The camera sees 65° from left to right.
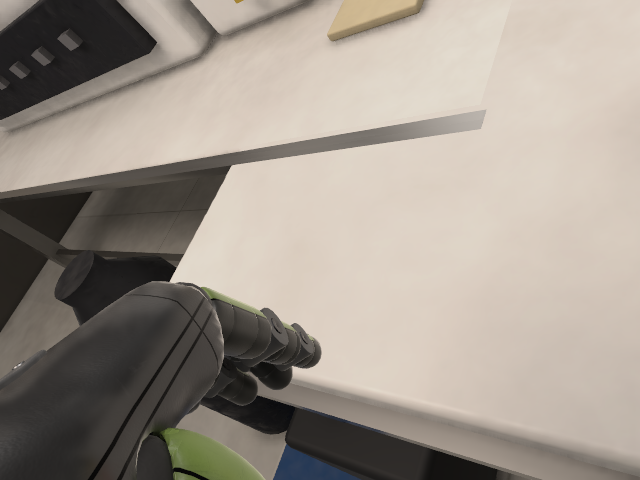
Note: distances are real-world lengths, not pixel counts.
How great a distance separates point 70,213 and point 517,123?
3304 mm

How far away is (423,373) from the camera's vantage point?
1.466 feet

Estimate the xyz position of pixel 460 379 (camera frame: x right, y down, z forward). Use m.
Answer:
(0.119, 0.118, 0.424)

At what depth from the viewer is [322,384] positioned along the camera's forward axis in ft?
1.67

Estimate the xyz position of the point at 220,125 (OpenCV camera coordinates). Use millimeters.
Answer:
(-193, -222, 976)

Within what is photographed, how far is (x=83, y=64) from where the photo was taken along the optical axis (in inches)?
55.07

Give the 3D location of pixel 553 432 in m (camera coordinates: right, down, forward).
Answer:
(0.169, 0.139, 0.364)

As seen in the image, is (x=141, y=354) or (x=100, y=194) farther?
(x=100, y=194)

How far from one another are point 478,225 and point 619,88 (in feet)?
0.63

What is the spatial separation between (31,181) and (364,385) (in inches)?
56.75

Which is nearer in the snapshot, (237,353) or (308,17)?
(237,353)

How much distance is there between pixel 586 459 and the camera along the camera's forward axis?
363 millimetres

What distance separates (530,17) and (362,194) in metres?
0.30

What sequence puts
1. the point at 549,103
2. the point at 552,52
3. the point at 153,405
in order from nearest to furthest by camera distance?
the point at 153,405 → the point at 549,103 → the point at 552,52

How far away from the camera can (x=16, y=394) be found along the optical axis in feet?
0.28

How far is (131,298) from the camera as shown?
124 millimetres

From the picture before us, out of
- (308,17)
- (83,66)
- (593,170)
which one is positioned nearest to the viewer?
(593,170)

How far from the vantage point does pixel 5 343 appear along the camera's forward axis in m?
2.86

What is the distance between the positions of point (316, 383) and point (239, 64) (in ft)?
2.62

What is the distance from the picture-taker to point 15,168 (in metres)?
1.75

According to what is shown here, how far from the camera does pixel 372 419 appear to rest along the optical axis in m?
0.50

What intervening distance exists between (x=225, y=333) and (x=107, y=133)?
1367 mm

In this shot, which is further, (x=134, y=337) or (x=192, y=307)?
(x=192, y=307)
